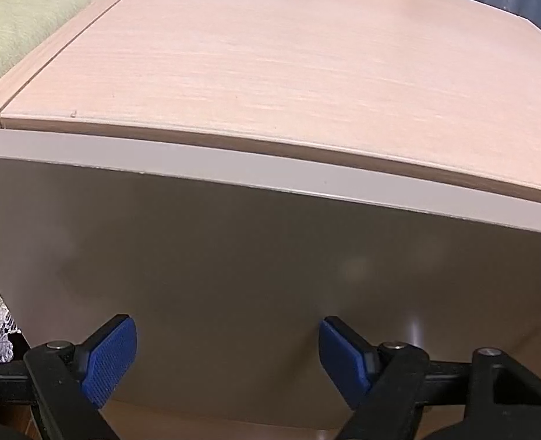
What is the depth value of the point at x=35, y=142? Answer: 4.1 inches.
Distance, the point at x=504, y=98 to the point at x=35, y=142? Answer: 7.9 inches.
How far is the point at x=504, y=98 beyond the point at x=62, y=266 as seen from the camera? Answer: 2.3 inches.
depth of the point at x=499, y=143 Answer: 6.0 inches.
I'd like to know the distance between the point at x=499, y=143 and the point at x=145, y=167. Answer: 5.2 inches.
Find the depth of the point at x=538, y=296. Answer: 5.0 inches.
Is distance camera to the point at x=145, y=167 smaller than 1.6 inches? Answer: No.
